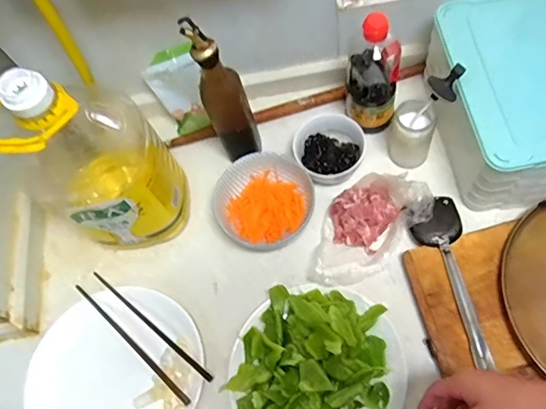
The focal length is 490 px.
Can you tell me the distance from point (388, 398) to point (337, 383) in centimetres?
7.6

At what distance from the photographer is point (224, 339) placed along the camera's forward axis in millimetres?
739

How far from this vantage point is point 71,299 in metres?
0.81

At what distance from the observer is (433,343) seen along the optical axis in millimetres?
671

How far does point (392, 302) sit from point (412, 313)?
0.110 feet

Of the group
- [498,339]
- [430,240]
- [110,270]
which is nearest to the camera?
[498,339]

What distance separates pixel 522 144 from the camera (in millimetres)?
616

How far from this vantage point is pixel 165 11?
724mm

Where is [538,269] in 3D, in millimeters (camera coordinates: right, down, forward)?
(378, 93, 664)

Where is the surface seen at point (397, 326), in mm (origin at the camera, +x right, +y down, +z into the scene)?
(178, 176, 693)

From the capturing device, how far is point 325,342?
25.94 inches

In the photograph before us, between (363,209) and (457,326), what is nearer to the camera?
(457,326)

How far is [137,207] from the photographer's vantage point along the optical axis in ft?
2.21

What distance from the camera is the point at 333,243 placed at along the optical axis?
2.522 feet

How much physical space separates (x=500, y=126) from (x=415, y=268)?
0.23 m

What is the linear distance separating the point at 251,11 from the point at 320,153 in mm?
238

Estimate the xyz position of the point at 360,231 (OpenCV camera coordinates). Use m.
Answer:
(0.134, 0.042, 0.743)

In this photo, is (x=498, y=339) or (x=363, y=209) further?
(x=363, y=209)

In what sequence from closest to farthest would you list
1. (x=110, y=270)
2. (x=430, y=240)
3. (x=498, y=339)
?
(x=498, y=339)
(x=430, y=240)
(x=110, y=270)

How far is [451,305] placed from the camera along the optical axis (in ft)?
2.22

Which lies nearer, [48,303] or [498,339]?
[498,339]

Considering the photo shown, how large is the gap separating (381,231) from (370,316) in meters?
0.14

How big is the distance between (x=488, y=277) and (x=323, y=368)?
0.27 meters
